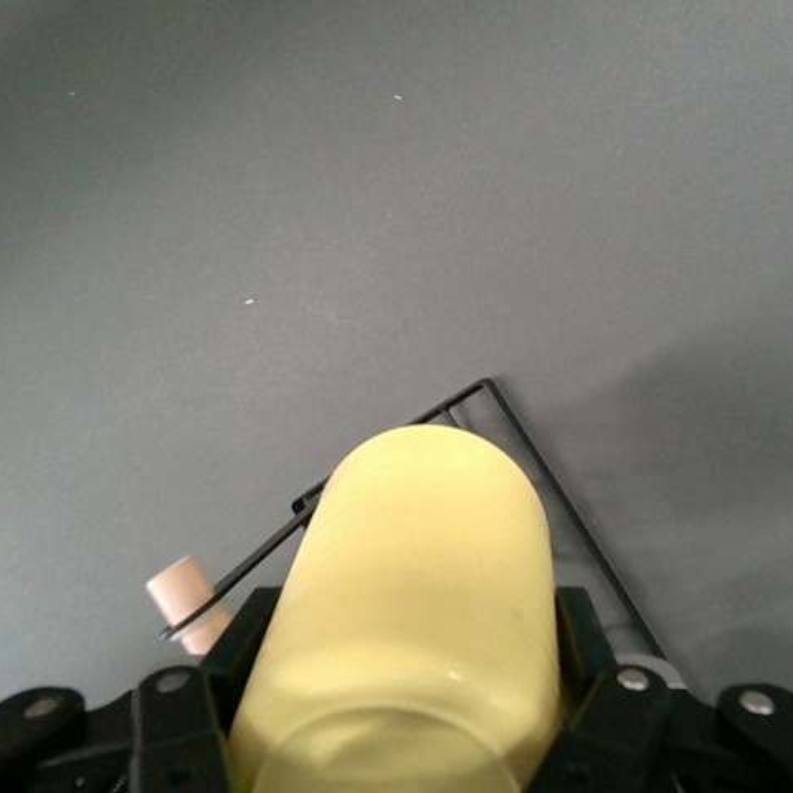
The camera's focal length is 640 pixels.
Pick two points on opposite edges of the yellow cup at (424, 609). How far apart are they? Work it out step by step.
Real size ≈ 5.9 cm
Opposite edges: (276, 609), (552, 609)
Apparent size = 552 − 276 = 276 px
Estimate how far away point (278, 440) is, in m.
0.36
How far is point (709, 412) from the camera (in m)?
0.31
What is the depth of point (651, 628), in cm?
33.2
